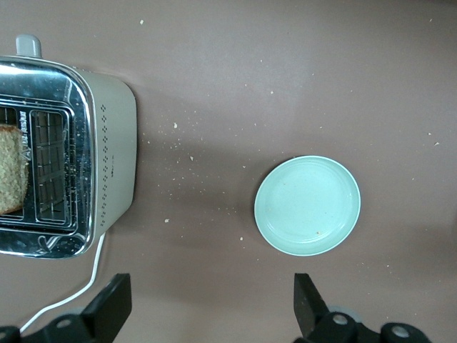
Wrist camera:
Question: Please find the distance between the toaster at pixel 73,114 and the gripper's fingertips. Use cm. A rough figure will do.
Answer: About 26 cm.

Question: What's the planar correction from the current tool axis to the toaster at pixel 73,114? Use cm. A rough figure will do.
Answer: Left by 17 cm, up by 12 cm.

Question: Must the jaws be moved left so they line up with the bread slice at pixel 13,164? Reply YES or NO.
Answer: YES.

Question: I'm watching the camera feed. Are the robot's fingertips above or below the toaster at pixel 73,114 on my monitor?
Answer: Below.

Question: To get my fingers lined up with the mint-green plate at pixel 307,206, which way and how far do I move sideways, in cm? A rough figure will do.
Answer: Right by 16 cm.

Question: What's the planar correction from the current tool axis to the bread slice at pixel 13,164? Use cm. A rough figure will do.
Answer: Left by 25 cm, up by 6 cm.

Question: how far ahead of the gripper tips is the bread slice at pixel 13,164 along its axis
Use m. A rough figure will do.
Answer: About 0.17 m.

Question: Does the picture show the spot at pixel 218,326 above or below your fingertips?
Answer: Below.

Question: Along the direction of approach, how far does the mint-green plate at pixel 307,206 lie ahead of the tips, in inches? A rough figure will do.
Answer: About 14 in.

